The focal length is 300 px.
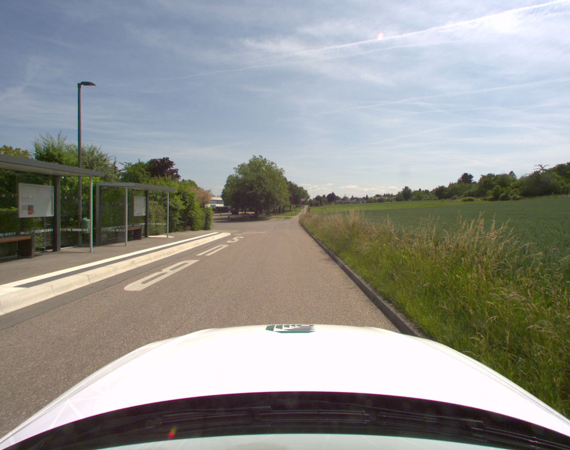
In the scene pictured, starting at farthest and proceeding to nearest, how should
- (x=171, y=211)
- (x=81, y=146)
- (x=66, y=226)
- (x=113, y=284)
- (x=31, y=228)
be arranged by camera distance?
(x=171, y=211), (x=81, y=146), (x=66, y=226), (x=31, y=228), (x=113, y=284)

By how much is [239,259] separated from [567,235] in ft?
26.4

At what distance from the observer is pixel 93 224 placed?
11770 millimetres

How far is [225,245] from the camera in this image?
14664 mm

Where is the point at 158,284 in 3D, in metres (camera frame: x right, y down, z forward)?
(-2.75, 1.27, 6.48)

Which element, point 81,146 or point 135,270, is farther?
point 81,146

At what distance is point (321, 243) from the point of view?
538 inches

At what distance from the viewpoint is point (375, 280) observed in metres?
5.62

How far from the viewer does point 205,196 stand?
1102 inches

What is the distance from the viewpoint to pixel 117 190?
13.2 metres

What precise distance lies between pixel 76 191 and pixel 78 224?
1301 mm

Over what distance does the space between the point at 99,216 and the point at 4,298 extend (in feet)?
24.9

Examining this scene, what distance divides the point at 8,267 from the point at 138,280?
3.20 meters

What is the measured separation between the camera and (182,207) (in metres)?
20.3

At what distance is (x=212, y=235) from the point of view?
60.0ft

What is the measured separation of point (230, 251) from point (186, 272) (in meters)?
4.32

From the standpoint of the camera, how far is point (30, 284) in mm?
5730

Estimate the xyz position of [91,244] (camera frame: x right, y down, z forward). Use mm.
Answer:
(-7720, 753, 11818)

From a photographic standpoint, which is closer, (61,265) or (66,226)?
(61,265)

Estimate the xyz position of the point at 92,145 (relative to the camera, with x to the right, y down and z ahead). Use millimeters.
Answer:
(-8934, -3623, 13549)

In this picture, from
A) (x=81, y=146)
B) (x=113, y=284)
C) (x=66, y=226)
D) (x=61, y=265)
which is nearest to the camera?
(x=113, y=284)

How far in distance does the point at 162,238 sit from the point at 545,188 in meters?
100

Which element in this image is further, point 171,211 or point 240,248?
point 171,211
